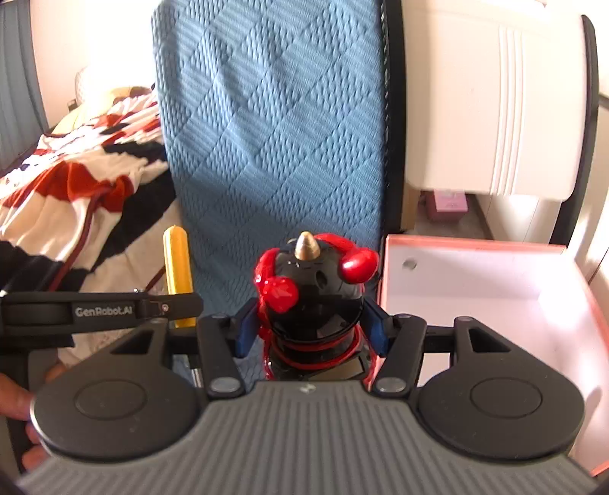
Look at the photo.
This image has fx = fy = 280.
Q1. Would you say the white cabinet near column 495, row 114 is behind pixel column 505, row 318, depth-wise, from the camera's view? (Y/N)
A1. N

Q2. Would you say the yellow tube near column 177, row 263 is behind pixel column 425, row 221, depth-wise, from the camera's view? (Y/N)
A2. N

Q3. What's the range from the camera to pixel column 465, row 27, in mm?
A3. 237

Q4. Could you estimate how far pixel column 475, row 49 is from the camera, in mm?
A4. 250

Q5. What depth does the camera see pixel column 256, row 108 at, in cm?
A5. 37.1

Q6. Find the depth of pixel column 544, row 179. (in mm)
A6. 308

